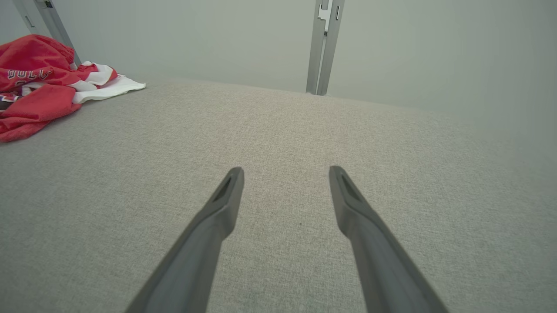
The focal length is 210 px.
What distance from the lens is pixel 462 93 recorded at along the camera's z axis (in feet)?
2.132

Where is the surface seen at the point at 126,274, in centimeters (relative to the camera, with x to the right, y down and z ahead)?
(-13.7, 10.7, 18.8)

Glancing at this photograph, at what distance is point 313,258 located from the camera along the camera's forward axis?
19.7 cm

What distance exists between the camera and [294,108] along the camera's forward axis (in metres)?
0.397

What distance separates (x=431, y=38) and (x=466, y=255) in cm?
62.2

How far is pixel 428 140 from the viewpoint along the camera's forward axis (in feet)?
1.114

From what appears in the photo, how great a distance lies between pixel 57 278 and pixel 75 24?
1.029 m

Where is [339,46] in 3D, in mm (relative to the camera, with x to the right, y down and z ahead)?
(188, -333, 651)

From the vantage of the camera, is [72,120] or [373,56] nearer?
[72,120]

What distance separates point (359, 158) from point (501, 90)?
0.678m

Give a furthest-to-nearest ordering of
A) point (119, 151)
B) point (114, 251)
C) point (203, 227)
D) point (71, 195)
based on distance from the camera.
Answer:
point (119, 151), point (71, 195), point (114, 251), point (203, 227)

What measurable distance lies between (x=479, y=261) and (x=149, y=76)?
0.666 meters

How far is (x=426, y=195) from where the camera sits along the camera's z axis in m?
0.253

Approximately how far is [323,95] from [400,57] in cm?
25.3

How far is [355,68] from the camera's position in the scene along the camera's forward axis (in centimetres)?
68.0

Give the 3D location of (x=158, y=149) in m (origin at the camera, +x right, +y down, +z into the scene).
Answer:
(-0.164, -0.009, 0.293)

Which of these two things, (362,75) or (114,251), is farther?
(362,75)

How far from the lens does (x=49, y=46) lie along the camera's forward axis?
1.220 feet

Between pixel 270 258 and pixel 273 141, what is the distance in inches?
6.45

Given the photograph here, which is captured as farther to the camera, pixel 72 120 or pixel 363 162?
pixel 72 120

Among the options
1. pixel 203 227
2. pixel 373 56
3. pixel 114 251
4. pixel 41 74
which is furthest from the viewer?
pixel 373 56

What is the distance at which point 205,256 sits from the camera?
0.218 ft

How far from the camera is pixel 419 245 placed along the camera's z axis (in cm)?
20.8
